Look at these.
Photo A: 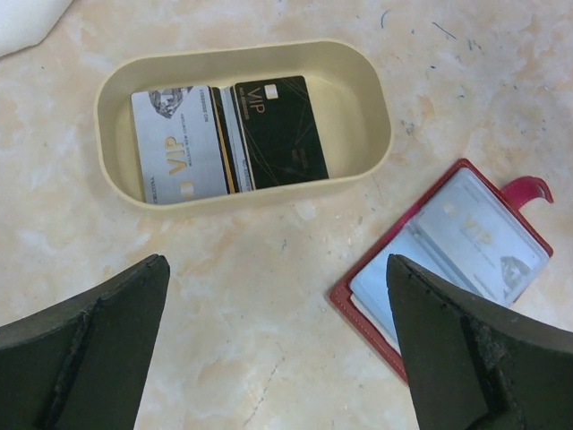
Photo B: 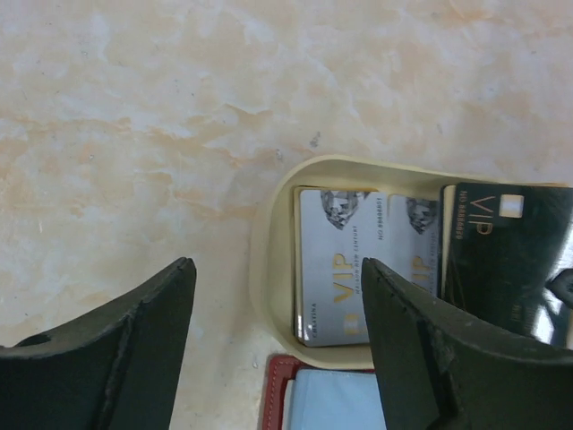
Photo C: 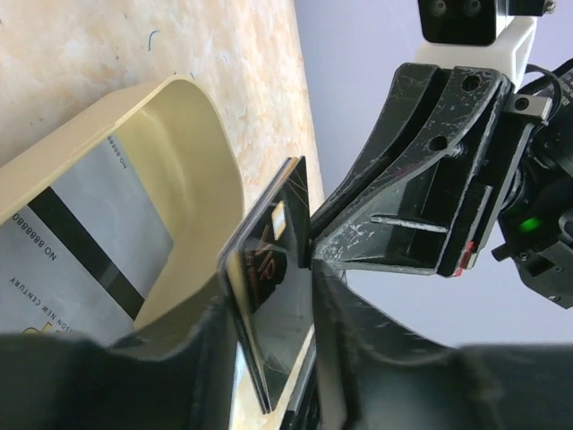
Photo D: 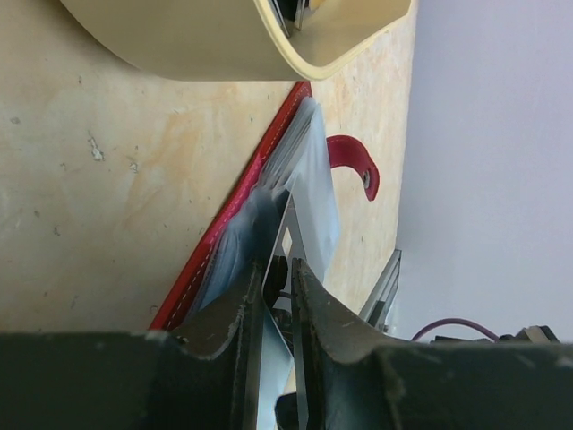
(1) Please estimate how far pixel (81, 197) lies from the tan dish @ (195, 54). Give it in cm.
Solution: 3.9 cm
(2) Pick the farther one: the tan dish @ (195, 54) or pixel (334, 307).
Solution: pixel (334, 307)
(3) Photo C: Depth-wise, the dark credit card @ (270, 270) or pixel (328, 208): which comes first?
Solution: the dark credit card @ (270, 270)
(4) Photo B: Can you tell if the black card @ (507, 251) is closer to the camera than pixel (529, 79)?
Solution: yep
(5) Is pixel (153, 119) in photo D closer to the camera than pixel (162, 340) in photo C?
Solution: nope
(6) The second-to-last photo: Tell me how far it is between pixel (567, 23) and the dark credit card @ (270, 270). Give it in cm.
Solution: 67.4 cm
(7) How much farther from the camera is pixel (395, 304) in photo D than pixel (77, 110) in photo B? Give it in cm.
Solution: 49.6 cm
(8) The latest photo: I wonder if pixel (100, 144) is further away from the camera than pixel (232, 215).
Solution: nope
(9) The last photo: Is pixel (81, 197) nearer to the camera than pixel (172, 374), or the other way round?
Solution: pixel (172, 374)
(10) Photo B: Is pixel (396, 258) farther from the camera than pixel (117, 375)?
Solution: yep
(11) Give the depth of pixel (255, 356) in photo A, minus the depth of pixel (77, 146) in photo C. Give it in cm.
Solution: 13.4 cm
